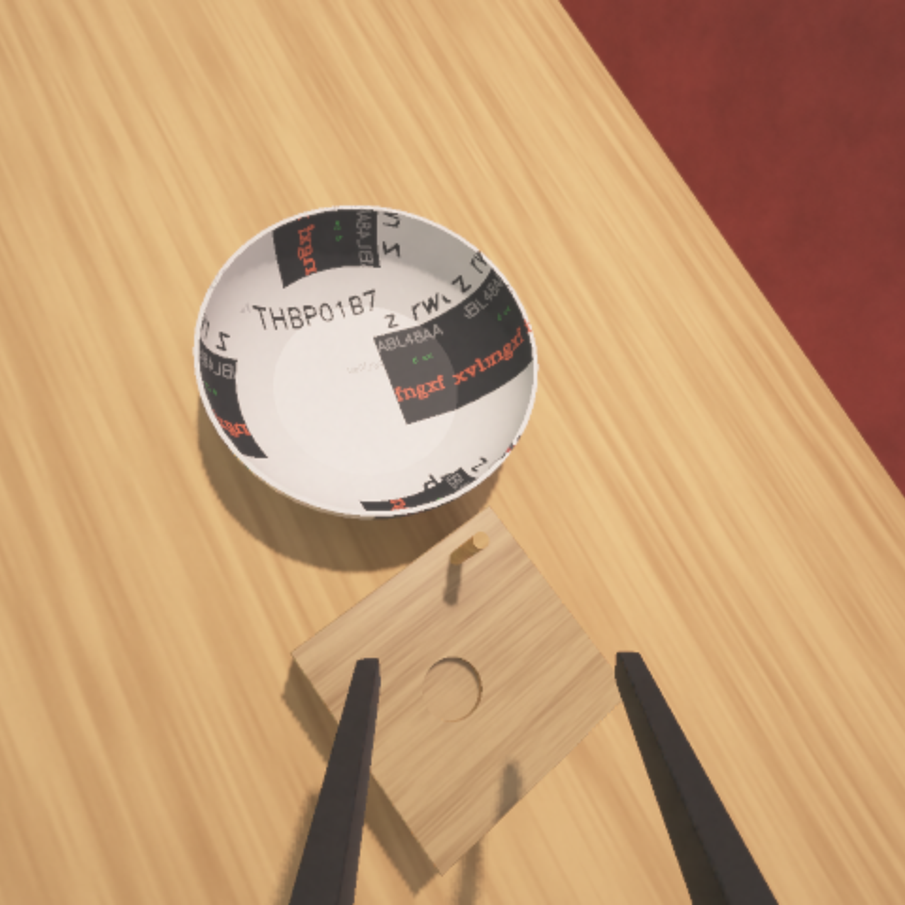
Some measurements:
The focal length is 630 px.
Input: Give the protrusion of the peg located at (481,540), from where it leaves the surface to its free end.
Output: 4 cm
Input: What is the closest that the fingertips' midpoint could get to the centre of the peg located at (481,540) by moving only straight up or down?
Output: 4 cm
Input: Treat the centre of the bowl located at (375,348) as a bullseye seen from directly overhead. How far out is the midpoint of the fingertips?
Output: 12 cm
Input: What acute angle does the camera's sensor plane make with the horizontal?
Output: 21°
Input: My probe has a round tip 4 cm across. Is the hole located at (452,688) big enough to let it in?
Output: no
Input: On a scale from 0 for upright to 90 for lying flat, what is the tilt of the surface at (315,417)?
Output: 90°
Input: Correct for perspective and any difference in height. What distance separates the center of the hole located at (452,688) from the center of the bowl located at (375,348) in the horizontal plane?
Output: 13 cm
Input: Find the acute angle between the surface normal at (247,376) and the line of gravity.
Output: 40°
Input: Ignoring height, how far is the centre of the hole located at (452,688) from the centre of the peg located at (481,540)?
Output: 4 cm
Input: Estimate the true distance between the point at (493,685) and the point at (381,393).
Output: 13 cm
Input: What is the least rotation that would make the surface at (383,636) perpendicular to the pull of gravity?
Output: 0°
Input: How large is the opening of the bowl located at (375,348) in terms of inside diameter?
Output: 13 cm
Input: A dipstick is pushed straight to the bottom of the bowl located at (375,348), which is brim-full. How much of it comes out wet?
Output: 4 cm
